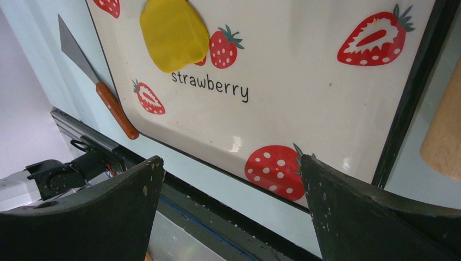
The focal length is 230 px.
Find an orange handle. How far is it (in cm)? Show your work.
Pixel: (109, 100)
Opposite edges: (98, 83), (135, 139)
Span in pixels = √((135 - 98)² + (139 - 83)²) = 67 px
Real span ≈ 11.9 cm
Depth = focal length × real span / span in pixels = 230 × 11.9 / 67 = 40.9 cm
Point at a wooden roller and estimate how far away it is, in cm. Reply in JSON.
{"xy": [441, 147], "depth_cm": 12.2}
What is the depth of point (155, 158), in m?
0.136
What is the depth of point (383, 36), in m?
0.138
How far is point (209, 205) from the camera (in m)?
0.384
